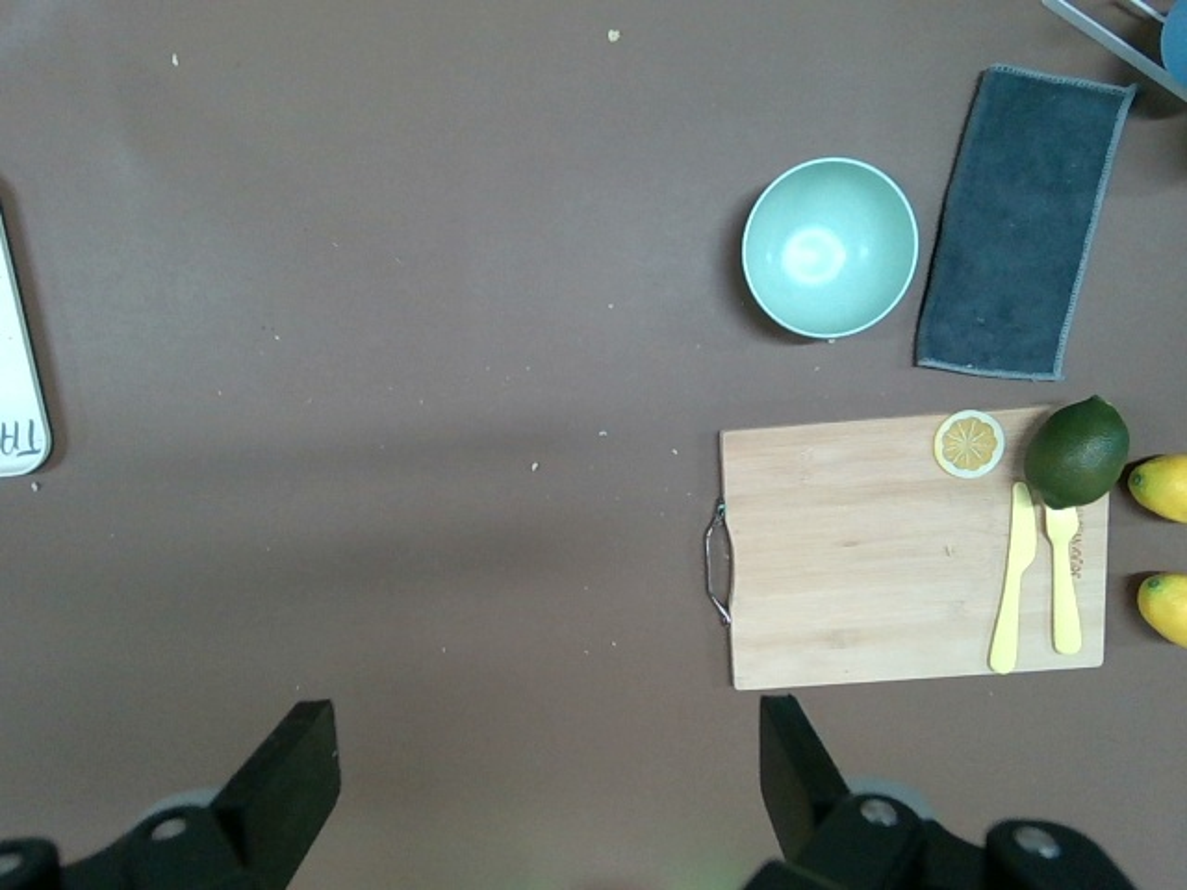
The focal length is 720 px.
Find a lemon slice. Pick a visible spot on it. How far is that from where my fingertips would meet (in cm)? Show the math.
Where the fingertips would meet: pixel (550, 709), depth ≈ 16.4 cm
Lemon slice: pixel (970, 440), depth ≈ 60.0 cm
Ahead = object depth - fingertip depth = 60.0 - 16.4 = 43.6 cm
Right of the fingertips ≈ 32.4 cm
Down from the fingertips ≈ -6.6 cm
Distance = √(ahead² + right² + down²) = √(43.6² + 32.4² + (-6.6)²) = 54.7 cm
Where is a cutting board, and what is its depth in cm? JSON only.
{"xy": [867, 551], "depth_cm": 61.9}
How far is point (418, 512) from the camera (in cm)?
63.6
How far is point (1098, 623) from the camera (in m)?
0.63
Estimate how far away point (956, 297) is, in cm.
59.2
